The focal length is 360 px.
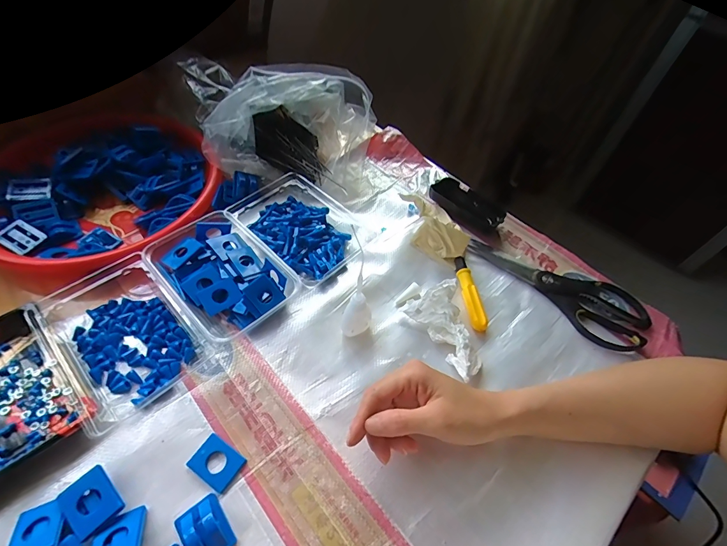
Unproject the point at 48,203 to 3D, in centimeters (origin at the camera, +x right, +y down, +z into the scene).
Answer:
(-40.7, -9.0, 47.1)

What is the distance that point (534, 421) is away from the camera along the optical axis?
32.0cm

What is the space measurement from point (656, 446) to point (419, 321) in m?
0.24

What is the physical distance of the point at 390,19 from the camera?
1282mm

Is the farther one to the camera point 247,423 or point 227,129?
point 227,129

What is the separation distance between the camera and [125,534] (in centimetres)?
28.1

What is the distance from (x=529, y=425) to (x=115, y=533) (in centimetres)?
34.9

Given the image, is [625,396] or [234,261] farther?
[234,261]

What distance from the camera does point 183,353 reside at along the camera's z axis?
1.251ft

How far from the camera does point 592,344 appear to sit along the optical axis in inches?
16.51

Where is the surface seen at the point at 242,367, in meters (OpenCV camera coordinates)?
(-0.127, 0.098, 0.380)

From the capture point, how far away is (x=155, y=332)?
1.282ft

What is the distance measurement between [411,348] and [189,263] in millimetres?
280

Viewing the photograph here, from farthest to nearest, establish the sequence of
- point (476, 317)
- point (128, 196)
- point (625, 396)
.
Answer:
point (128, 196) > point (476, 317) > point (625, 396)

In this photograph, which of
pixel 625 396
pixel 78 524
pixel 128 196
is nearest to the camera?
pixel 78 524

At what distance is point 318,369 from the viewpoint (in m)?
0.38

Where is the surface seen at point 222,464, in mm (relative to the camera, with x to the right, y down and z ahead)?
(-126, 170, 324)

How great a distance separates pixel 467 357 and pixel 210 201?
0.38 metres

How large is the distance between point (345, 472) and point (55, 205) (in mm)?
493

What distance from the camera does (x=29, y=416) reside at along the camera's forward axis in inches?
13.25

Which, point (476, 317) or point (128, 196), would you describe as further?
point (128, 196)

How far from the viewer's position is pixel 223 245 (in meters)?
0.44

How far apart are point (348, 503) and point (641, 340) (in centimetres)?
37.2
